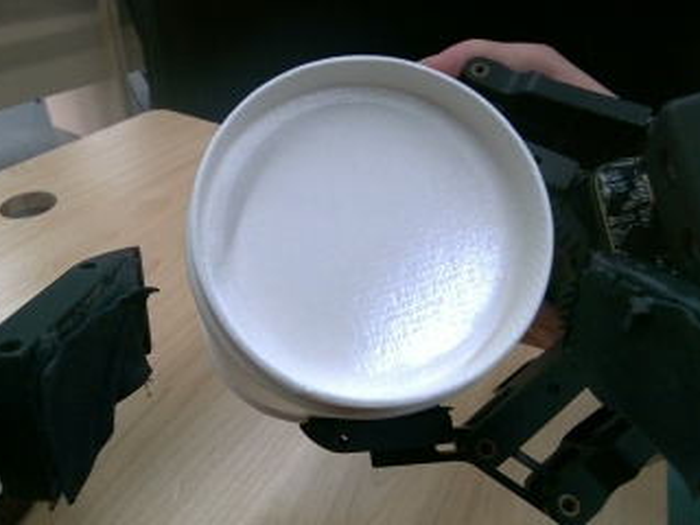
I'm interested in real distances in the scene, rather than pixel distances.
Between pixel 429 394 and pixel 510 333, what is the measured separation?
15 mm

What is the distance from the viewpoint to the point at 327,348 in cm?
7.3

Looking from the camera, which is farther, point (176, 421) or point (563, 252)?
point (176, 421)

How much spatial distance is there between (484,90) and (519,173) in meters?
0.069

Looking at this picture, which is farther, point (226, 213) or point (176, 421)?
point (176, 421)

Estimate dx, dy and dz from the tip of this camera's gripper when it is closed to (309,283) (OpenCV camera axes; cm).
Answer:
(-0.6, -0.4, -3.8)

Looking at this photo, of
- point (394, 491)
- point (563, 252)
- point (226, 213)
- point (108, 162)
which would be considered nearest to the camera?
point (226, 213)

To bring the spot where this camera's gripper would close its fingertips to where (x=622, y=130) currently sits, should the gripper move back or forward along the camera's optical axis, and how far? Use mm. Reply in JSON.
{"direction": "forward", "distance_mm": 19}

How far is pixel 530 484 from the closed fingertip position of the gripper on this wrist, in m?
0.062

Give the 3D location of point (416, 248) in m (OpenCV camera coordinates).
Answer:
(0.011, -0.002, 0.080)

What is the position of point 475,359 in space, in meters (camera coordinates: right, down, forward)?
(0.019, 0.015, 0.074)

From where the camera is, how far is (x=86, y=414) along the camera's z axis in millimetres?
80

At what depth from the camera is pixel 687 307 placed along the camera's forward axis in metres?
0.076

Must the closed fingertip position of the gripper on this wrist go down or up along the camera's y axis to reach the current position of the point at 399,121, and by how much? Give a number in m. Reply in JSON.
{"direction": "up", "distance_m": 0.032}

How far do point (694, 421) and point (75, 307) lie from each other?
9.9cm

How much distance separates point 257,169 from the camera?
7.7 centimetres

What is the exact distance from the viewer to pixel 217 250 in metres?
0.073

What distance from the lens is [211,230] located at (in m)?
0.073

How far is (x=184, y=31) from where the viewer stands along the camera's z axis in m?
1.422

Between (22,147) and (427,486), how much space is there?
2350 mm

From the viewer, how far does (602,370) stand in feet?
0.309

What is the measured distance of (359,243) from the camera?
0.079 m

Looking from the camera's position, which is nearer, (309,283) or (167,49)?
(309,283)

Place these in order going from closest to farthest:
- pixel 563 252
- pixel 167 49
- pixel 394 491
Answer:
pixel 563 252 < pixel 394 491 < pixel 167 49

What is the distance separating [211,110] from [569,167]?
5.167 ft

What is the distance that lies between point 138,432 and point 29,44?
1.743m

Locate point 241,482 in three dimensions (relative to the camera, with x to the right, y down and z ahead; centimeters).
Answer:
(-5.4, 10.9, 23.1)
